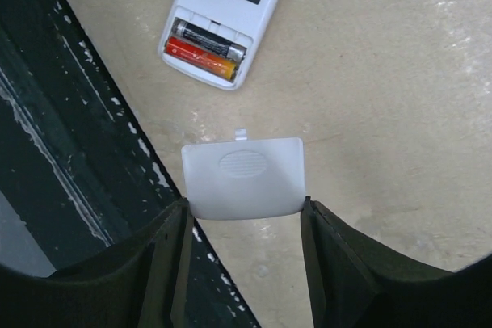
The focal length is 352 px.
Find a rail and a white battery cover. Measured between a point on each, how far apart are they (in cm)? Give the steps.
Rail: at (25, 103), depth ~ 23.2 cm
White battery cover: at (244, 178), depth ~ 13.9 cm
Gap across the image ~ 15.3 cm
Depth gap = 23.2 - 13.9 = 9.3 cm
Distance = sqrt(gap across the image**2 + depth gap**2) = sqrt(15.3**2 + 9.3**2) = 17.9 cm
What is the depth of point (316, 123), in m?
0.222
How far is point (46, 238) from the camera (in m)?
0.251
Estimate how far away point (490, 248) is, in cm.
23.2
